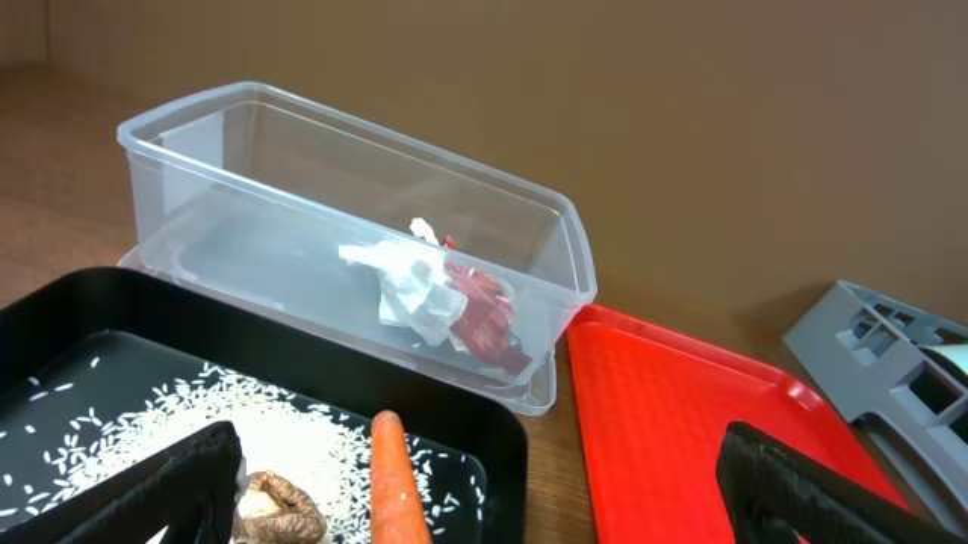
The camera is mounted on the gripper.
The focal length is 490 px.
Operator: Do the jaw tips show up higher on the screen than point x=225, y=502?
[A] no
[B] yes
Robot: B
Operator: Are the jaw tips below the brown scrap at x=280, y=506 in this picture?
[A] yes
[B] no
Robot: B
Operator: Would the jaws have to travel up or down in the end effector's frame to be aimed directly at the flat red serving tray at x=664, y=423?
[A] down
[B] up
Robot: A
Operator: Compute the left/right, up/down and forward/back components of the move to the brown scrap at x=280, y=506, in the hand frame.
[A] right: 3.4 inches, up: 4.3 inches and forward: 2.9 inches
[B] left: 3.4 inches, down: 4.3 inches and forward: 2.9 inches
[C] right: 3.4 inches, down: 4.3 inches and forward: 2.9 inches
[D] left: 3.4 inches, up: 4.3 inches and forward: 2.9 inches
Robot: B
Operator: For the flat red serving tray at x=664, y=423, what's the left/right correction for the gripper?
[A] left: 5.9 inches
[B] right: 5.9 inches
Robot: B
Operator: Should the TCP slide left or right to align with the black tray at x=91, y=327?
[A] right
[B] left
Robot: B
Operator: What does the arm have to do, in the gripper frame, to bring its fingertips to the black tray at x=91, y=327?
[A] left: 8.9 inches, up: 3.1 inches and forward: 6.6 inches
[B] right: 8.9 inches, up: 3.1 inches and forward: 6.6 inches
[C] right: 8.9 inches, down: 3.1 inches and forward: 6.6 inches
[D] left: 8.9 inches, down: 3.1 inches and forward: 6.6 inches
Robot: D
